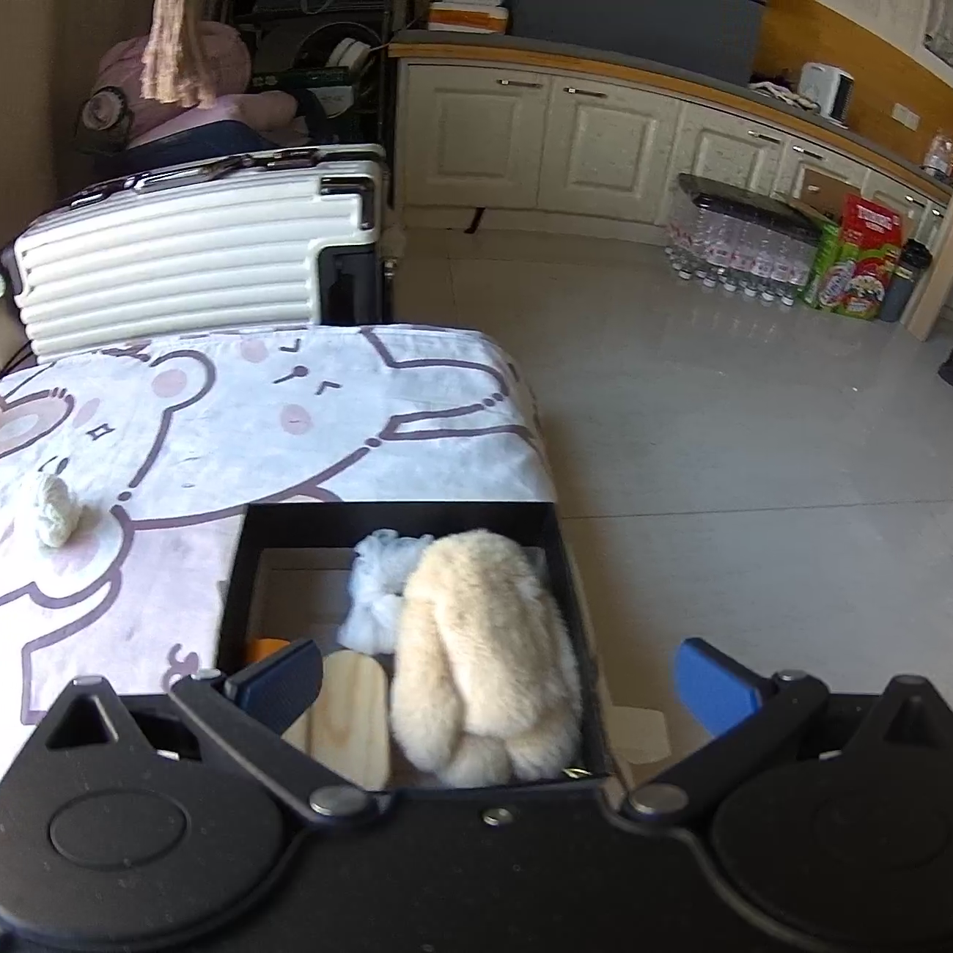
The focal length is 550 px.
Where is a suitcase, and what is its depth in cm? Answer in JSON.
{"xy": [270, 236], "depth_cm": 50.1}
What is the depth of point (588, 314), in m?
1.065
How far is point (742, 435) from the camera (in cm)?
84.7
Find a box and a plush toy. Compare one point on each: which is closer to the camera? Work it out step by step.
Box: at (294, 557), depth ≈ 35.8 cm
Plush toy: at (485, 693), depth ≈ 26.5 cm
Compare the depths: 26.5 < 35.8
Closer to the camera: plush toy
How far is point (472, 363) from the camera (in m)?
0.568
